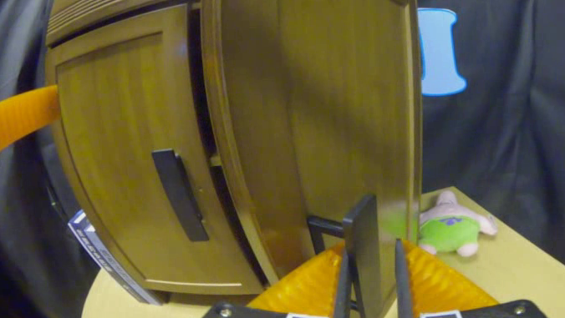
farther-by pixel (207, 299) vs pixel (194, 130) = 7.0 in
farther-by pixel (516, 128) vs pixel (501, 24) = 5.8 in
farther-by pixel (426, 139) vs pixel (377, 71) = 19.7 in
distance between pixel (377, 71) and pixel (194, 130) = 8.4 in
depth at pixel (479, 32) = 22.6 in
